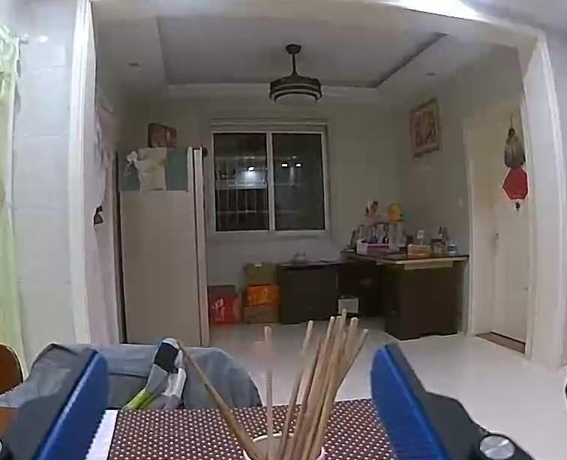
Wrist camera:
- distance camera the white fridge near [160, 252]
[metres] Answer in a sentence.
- It's roughly 3.79 m from the lens.
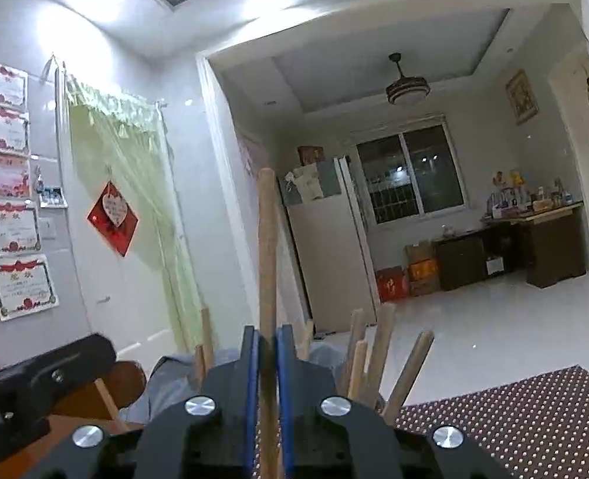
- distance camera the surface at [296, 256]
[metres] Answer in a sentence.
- It's roughly 3.70 m from the lens.
